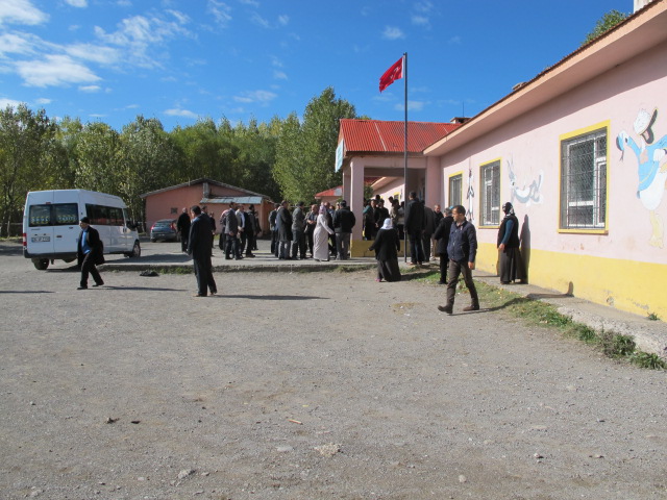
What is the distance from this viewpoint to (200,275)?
10414 millimetres

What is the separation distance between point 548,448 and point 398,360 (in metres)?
2.40

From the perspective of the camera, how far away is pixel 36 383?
16.6 ft

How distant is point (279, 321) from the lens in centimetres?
816

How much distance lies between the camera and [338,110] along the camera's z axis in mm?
47312

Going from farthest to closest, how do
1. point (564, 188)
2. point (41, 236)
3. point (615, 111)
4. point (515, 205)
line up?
point (41, 236)
point (515, 205)
point (564, 188)
point (615, 111)

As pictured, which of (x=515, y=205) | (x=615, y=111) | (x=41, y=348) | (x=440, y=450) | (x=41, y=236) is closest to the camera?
(x=440, y=450)

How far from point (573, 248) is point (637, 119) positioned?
2.39 m

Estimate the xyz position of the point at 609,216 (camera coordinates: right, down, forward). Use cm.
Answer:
(407, -50, 802)

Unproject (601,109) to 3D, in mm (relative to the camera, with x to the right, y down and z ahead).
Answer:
(4125, -2154, 8359)

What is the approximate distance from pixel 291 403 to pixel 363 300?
5.74 m

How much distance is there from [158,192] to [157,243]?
11.5m

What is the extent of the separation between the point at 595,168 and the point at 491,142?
4469 mm

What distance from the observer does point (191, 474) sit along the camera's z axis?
3.26 metres

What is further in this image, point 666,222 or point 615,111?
point 615,111

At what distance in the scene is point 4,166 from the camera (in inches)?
1512

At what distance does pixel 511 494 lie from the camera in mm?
3053

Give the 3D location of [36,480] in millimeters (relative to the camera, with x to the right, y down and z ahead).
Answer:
(-1728, 1345, 3170)

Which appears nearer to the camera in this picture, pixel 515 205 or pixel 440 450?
pixel 440 450

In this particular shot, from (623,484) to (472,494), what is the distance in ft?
2.98

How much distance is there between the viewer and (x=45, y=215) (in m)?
15.8

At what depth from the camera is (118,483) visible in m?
3.13
